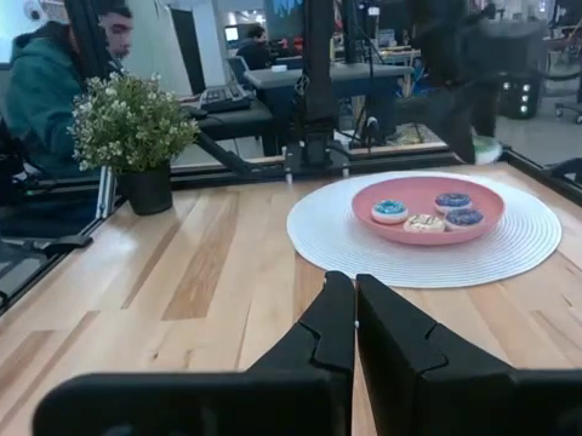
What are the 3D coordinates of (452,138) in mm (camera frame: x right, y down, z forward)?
(163, -80, 390)

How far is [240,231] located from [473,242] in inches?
12.13

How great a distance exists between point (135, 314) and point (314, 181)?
0.406 meters

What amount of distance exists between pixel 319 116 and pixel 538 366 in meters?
0.513

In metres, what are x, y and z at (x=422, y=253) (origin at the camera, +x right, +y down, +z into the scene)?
(0.153, 0.042, 0.451)

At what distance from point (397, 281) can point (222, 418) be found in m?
0.394

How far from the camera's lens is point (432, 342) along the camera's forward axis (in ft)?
0.215

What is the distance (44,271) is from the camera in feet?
1.697

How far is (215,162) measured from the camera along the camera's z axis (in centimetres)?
81.3

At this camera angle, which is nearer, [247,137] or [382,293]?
[382,293]

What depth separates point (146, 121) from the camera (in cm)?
57.8

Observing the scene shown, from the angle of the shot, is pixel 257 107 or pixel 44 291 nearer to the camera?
pixel 44 291

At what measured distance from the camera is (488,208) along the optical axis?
0.490 metres

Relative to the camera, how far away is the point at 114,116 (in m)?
0.562

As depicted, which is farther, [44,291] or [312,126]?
[312,126]

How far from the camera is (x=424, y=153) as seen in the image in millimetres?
781

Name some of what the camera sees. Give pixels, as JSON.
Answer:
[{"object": "person", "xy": [41, 85]}]

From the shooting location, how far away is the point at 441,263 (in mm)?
428
